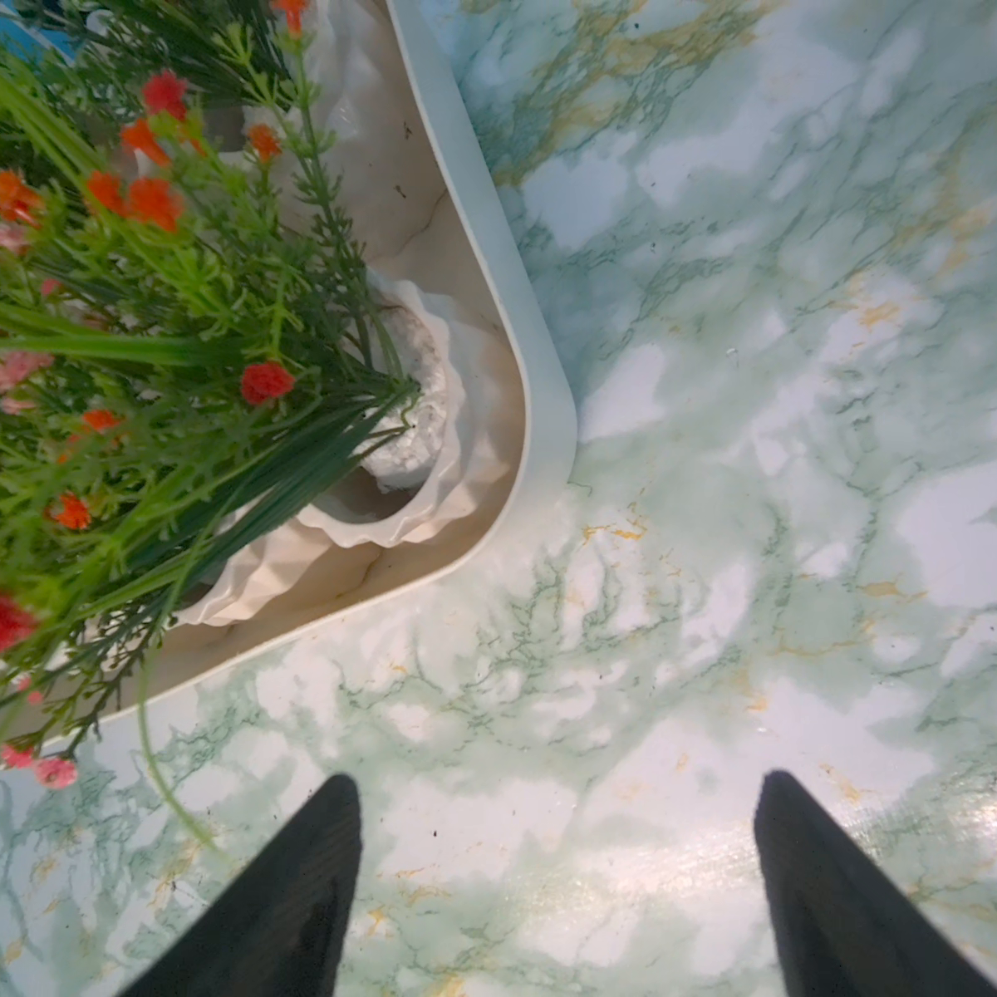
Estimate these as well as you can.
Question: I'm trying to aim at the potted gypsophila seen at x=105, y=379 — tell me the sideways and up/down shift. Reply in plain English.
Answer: That's 100 millimetres left and 52 millimetres up.

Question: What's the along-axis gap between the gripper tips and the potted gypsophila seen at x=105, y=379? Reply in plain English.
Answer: 59 millimetres or so.

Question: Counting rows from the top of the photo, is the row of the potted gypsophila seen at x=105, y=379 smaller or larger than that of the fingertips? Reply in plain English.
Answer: The row number is smaller for the potted gypsophila seen at x=105, y=379.

